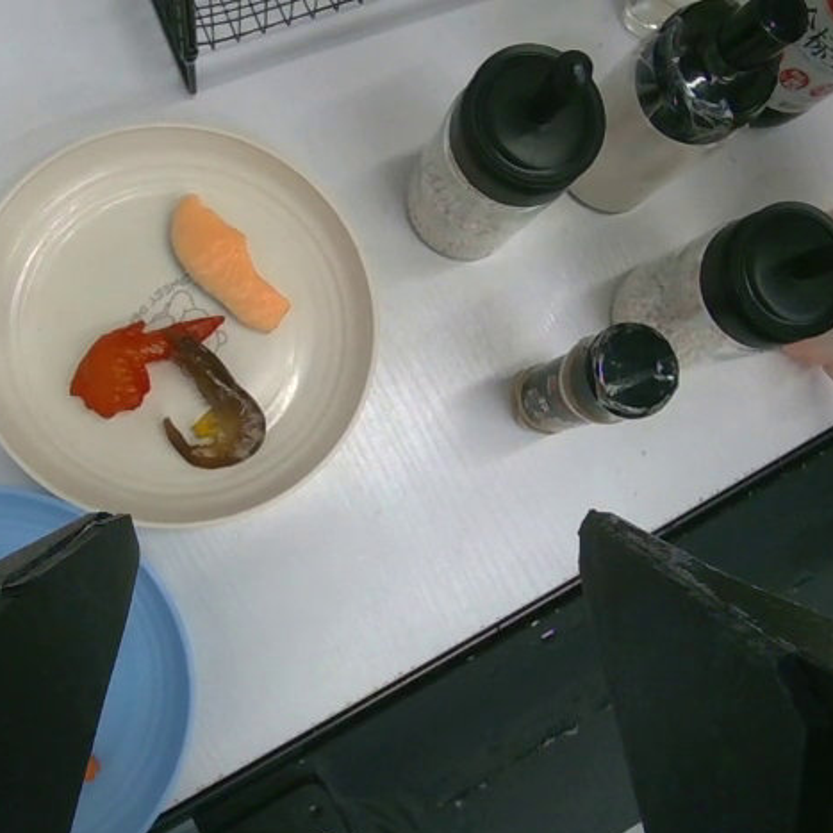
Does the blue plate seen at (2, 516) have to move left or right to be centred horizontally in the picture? right
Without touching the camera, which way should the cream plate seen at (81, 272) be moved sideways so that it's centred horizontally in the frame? right
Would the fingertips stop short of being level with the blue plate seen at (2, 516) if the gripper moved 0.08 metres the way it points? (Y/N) Y
